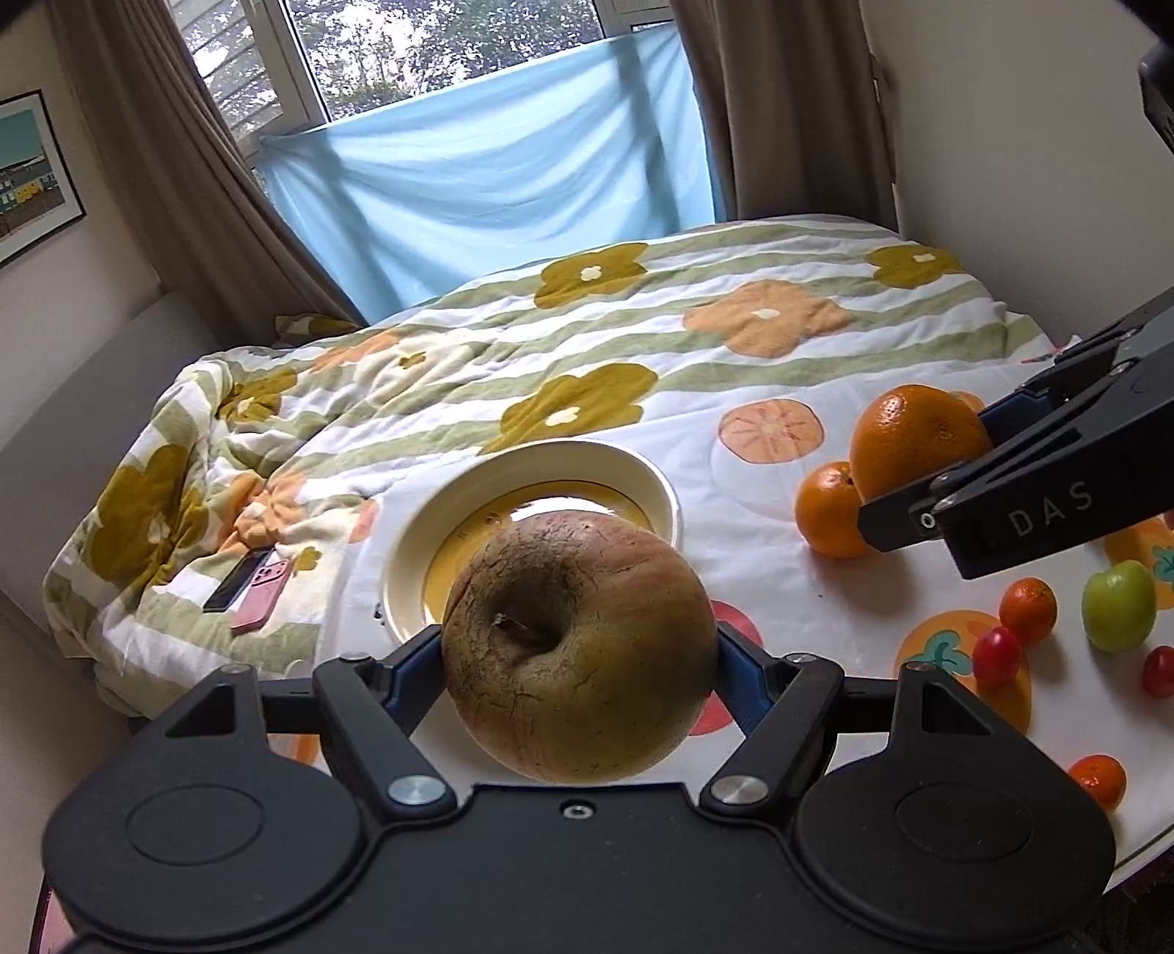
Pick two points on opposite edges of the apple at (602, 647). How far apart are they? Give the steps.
Actual size ≈ 6.6 cm
Edges: (442, 647), (717, 647)
Apparent size = 717 - 442 = 275 px
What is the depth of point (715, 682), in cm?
12.5
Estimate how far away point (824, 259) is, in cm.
98.6
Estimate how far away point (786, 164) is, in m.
1.202
